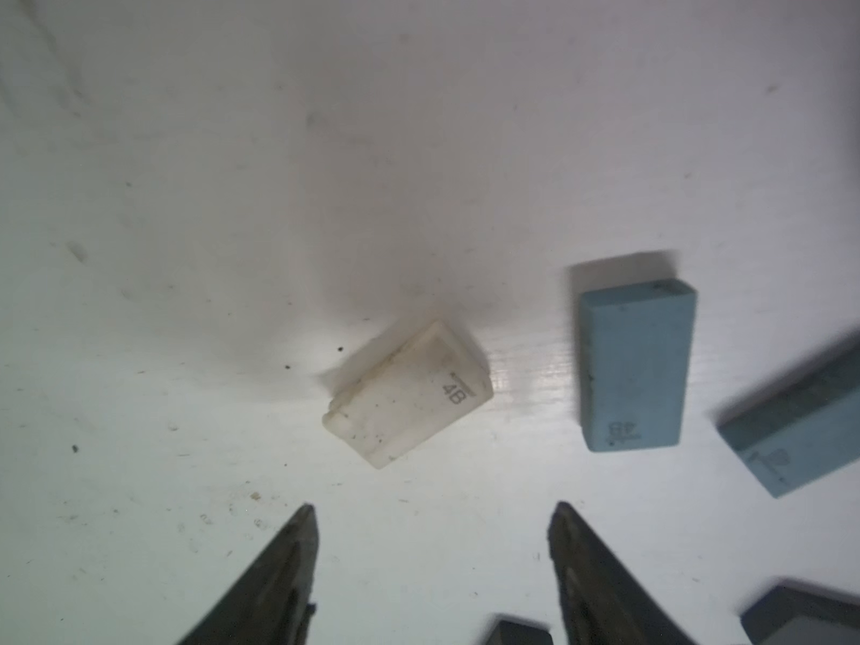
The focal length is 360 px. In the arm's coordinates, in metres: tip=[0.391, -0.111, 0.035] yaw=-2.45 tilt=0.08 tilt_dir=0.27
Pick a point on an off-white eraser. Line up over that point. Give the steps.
Off-white eraser: at (430, 384)
Going straight down, the gripper lands at: (443, 445)
Offset right in the image ≈ -0.004 m
Offset up in the image ≈ 0.030 m
Image right, in the arm's axes = (cos(yaw), sin(yaw)) = (cos(-2.45), sin(-2.45)) = (-0.770, -0.638)
Image up, in the arm's axes = (-sin(yaw), cos(yaw)) = (0.638, -0.770)
Move = offset right × image right + offset up × image up = -0.004 × (-0.770, -0.638) + 0.030 × (0.638, -0.770) = (0.022, -0.021) m
Target = tip + move = (0.391, -0.111) + (0.022, -0.021) = (0.413, -0.132) m
Distance to move = √(0.022² + (-0.021)²) = 0.030 m
Lined up to begin with (within 0.02 m)? 0.030 ≥ 0.02, so no
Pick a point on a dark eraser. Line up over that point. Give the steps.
Dark eraser: at (792, 616)
Going straight down, the gripper lands at: (443, 445)
Offset right in the image ≈ 0.129 m
Offset up in the image ≈ -0.062 m
Image right, in the arm's axes = (cos(yaw), sin(yaw)) = (cos(-2.45), sin(-2.45)) = (-0.770, -0.638)
Image up, in the arm's axes = (-sin(yaw), cos(yaw)) = (0.638, -0.770)
Move = offset right × image right + offset up × image up = 0.129 × (-0.770, -0.638) + (-0.062) × (0.638, -0.770) = (-0.139, -0.035) m
Target = tip + move = (0.391, -0.111) + (-0.139, -0.035) = (0.252, -0.146) m
Distance to move = √((-0.139)² + (-0.035)²) = 0.143 m
Lined up to begin with (within 0.02 m)? 0.143 ≥ 0.02, so no
